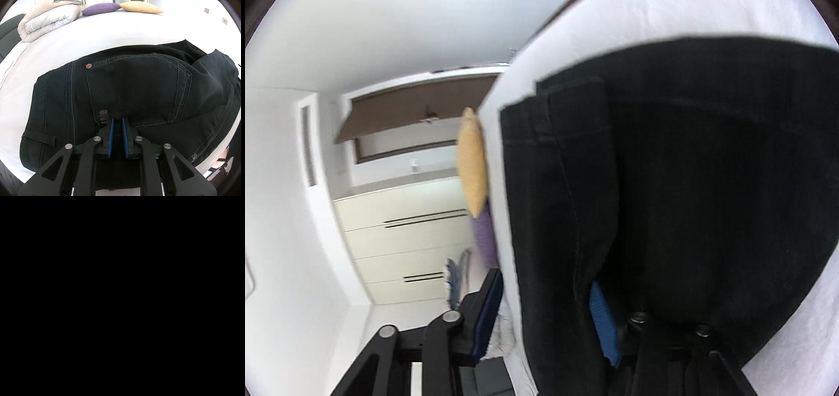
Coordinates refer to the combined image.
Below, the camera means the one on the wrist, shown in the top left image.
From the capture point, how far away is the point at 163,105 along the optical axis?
0.125 m

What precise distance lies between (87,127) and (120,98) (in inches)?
2.53

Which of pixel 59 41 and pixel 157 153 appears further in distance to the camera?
pixel 59 41

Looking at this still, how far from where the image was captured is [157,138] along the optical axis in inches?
4.35

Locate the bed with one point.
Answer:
[75,42]

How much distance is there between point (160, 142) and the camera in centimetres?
10.7

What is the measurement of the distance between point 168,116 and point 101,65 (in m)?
0.132

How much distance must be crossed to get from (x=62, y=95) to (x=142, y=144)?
138mm

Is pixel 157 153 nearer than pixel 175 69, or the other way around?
pixel 157 153

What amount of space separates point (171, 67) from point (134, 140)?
128 millimetres

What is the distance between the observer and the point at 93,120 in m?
0.130

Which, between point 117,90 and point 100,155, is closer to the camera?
point 100,155

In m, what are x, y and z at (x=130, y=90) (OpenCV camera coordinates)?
(0.015, -0.012, 0.130)

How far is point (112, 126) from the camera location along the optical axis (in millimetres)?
107

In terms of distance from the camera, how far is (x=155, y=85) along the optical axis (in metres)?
0.127

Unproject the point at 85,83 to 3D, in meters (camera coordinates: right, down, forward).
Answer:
(-0.056, -0.023, 0.139)

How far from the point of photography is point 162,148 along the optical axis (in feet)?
0.222

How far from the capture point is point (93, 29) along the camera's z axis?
0.325 m
